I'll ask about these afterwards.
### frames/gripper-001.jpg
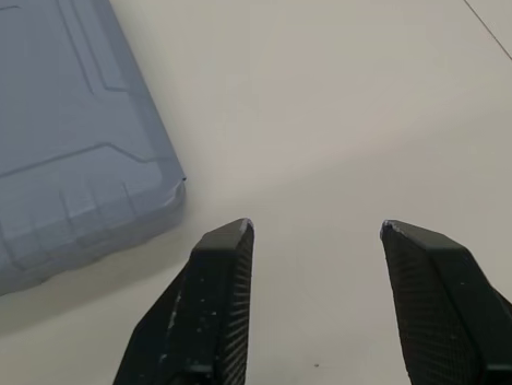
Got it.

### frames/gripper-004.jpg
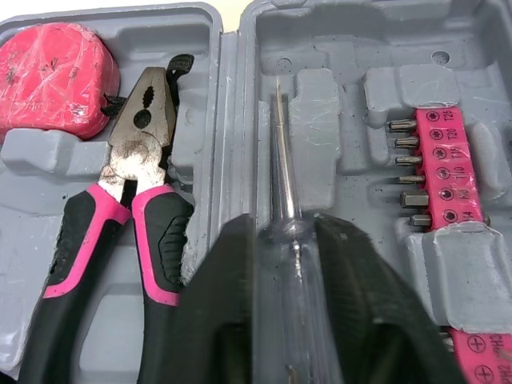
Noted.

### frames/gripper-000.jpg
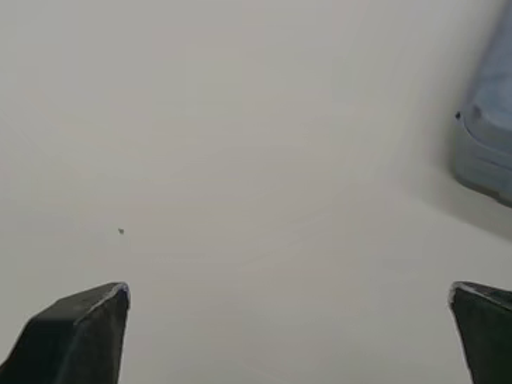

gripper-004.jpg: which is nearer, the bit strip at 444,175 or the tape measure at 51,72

The bit strip

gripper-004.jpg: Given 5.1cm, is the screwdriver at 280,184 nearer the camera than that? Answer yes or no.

No

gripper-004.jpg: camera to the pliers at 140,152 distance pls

12.7cm

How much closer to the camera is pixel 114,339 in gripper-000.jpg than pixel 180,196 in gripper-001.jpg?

11.3cm

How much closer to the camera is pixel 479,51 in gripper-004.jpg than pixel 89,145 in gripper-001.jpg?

6.8cm

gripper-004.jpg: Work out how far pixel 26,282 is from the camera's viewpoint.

11.4cm

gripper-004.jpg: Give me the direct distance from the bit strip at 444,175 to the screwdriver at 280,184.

5.7cm

